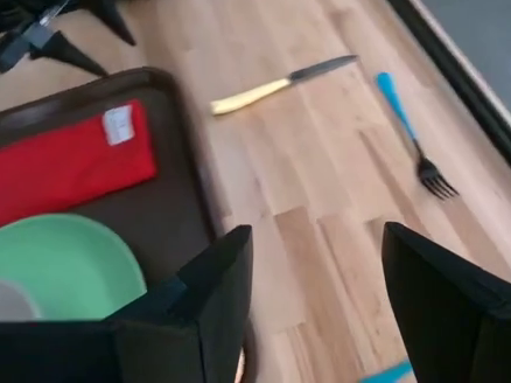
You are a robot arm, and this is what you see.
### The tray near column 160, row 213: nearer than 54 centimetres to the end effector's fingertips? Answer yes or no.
yes

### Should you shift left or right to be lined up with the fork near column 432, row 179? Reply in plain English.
With the gripper as reference, the fork near column 432, row 179 sits to the right.

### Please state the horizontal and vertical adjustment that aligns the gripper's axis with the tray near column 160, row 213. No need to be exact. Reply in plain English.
In the gripper's frame, pointing the fingers straight at the tray near column 160, row 213 calls for a shift of 15 centimetres to the left and 14 centimetres down.

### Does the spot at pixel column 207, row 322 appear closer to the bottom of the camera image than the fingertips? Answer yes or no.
Yes.

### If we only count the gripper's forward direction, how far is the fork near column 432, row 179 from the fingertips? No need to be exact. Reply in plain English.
The along-axis distance from the fingertips to the fork near column 432, row 179 works out to 31 centimetres.

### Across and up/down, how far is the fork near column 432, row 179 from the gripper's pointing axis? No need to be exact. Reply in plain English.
Aligning the claw with the fork near column 432, row 179 in gripper coordinates takes 16 centimetres to the right and 10 centimetres down.

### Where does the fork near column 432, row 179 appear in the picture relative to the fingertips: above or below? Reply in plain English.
In the picture, the fork near column 432, row 179 is above the fingertips.

